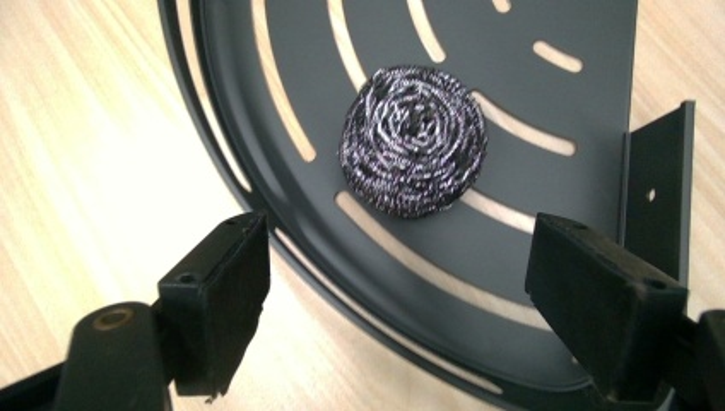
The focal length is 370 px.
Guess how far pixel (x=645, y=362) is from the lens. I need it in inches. The camera is 2.6 in from pixel (x=645, y=362).
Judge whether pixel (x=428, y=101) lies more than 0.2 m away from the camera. No
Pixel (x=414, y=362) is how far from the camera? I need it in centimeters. Looks like 16.4 cm.
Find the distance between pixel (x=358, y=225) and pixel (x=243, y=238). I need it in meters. They're about 0.100 m apart.
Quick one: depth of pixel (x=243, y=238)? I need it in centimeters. The camera is 8.3 cm from pixel (x=243, y=238).
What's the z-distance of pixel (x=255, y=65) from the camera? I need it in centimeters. Depth: 19.0 cm.
